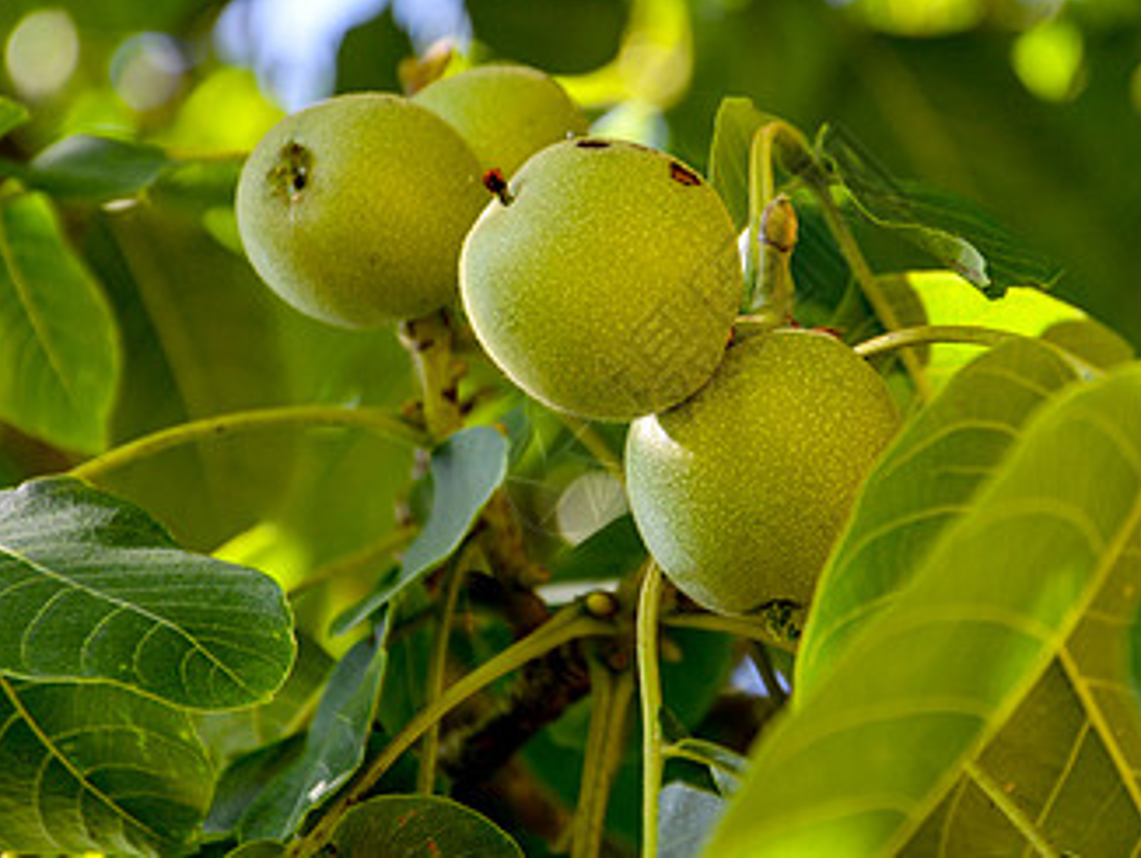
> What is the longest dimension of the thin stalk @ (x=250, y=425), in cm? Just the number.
6.1
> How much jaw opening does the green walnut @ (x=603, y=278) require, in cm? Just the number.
4.1
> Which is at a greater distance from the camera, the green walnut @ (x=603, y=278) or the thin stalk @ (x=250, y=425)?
thin stalk
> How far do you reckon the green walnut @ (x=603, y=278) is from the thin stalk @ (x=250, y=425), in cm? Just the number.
9.8
